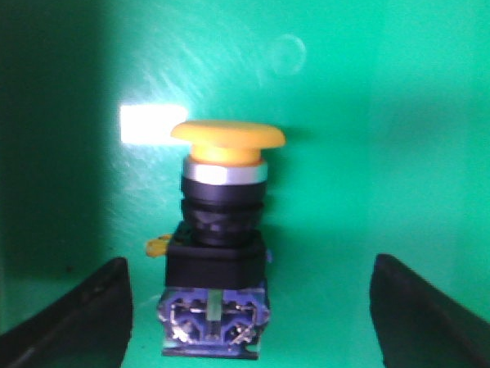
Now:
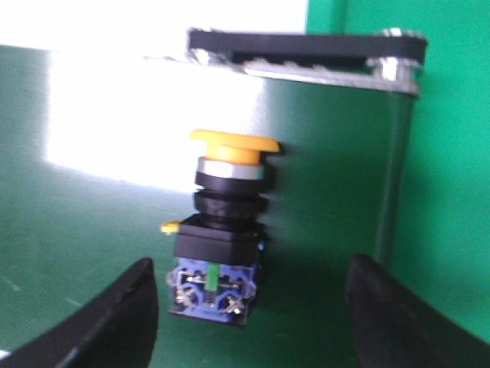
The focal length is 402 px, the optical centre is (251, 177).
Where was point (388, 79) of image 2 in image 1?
out of view
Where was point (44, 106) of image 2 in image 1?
out of view
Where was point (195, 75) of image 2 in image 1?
out of view
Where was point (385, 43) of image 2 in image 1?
out of view
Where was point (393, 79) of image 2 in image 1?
out of view
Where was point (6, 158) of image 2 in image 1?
out of view
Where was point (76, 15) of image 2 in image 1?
out of view
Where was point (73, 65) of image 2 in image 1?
out of view
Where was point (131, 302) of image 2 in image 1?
on the gripper
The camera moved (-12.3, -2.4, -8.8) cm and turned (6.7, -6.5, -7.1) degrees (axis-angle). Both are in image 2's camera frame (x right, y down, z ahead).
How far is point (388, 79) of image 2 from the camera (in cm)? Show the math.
In image 1: out of view, so can't triangulate
Depth by eye ≈ 18.0 cm
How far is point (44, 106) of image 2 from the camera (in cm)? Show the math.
In image 1: out of view, so can't triangulate
Depth by eye ≈ 19.2 cm
